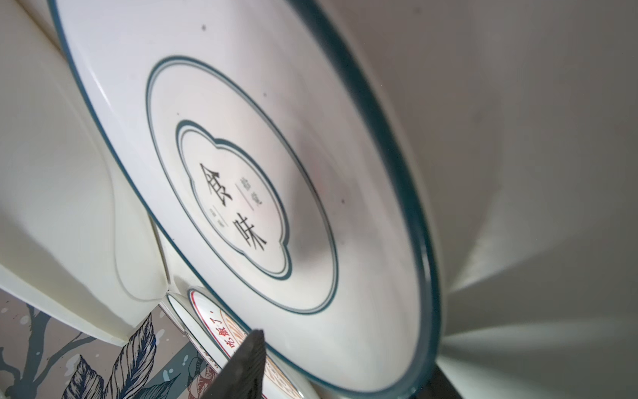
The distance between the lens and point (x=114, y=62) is 12cm.
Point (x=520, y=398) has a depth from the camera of 7cm.
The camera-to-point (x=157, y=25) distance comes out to 8cm.
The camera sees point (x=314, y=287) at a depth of 10cm.
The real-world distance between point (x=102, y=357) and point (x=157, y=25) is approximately 94cm.
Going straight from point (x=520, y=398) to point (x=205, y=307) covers 27cm.
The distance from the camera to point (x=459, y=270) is 6cm.
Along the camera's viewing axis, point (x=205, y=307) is 27cm out.
